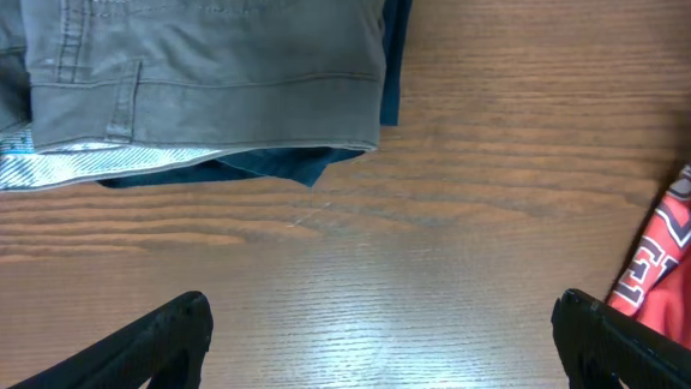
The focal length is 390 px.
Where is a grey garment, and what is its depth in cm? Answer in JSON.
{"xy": [198, 52], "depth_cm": 21.2}
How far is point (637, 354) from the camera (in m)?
0.067
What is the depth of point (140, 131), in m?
0.199
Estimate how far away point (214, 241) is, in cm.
29.9
